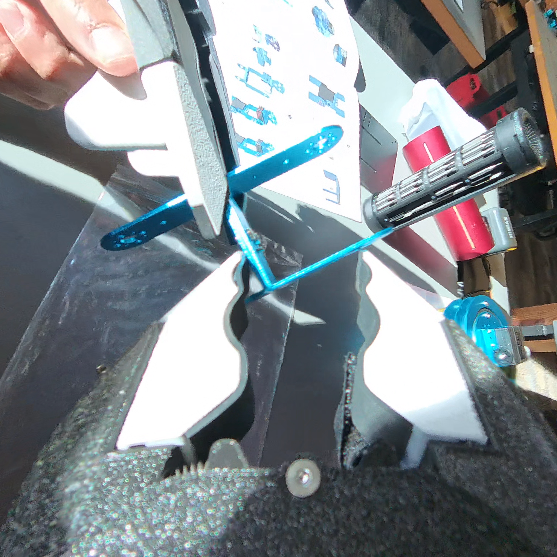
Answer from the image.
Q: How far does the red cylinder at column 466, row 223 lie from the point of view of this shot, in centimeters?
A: ~42.8 centimeters
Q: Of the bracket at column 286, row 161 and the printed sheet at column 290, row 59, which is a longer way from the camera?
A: the printed sheet
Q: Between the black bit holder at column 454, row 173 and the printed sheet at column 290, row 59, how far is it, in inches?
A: ~9.3 inches
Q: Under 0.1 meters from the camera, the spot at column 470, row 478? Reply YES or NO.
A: YES
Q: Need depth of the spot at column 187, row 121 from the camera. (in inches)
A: ~4.8 inches
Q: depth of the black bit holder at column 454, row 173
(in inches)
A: ~11.3 inches
